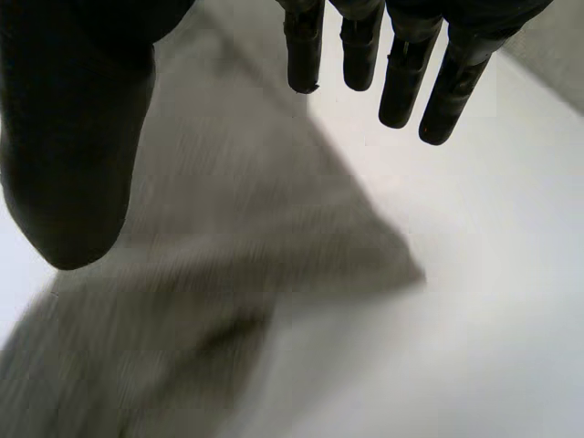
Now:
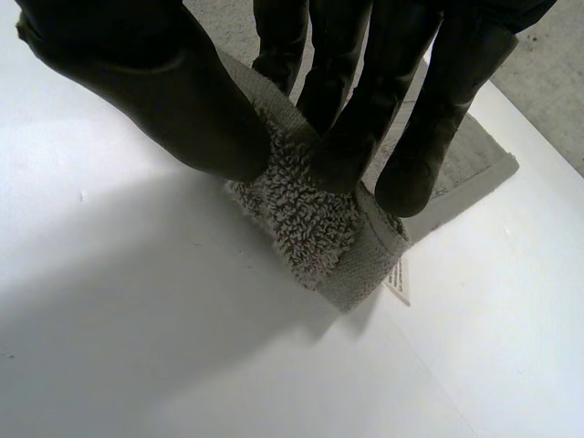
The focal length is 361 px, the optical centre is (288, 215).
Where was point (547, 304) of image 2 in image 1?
out of view
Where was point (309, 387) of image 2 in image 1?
[358, 410]
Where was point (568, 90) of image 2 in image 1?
out of view
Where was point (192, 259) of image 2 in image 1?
[283, 318]
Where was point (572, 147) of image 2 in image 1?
out of view
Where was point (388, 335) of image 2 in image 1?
[425, 378]
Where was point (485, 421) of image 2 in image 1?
out of view
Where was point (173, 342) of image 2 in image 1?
[271, 372]
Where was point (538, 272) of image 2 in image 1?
out of view
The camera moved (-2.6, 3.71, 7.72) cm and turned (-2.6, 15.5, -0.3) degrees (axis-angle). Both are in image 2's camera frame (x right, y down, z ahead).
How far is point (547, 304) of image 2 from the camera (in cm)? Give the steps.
Same point in image 1: out of view, so can't triangulate
Estimated depth ≈ 26.6 cm
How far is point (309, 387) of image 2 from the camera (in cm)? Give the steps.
Same point in image 1: (358, 410)
Lens distortion: small
Corrected for the turn = (358, 410) rotated by (2.6, -15.5, 0.3) degrees = (258, 387)
Parallax in x = 258 - 309 = -51 px
Pixels from centre = 258 - 288 = -30 px
Depth = (focal length × move right - pixels from centre × move ahead) / parallax = (361 × (-2.6) - (-30) × 7.72) / (-51) = (-938.6 - (-231.6)) / (-51) = -707 / (-51) = 13.9 cm
